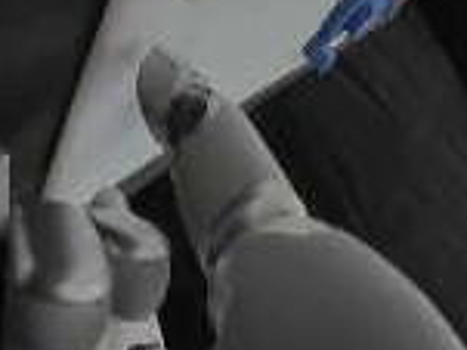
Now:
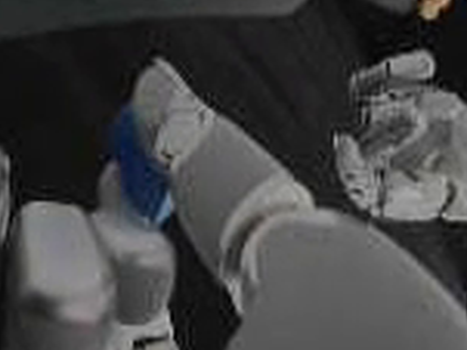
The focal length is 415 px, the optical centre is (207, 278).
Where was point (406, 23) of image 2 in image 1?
out of view
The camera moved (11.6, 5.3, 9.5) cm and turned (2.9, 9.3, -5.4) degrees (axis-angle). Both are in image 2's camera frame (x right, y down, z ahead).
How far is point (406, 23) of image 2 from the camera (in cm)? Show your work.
Same point in image 1: out of view, so can't triangulate
Estimated depth ~ 228.6 cm
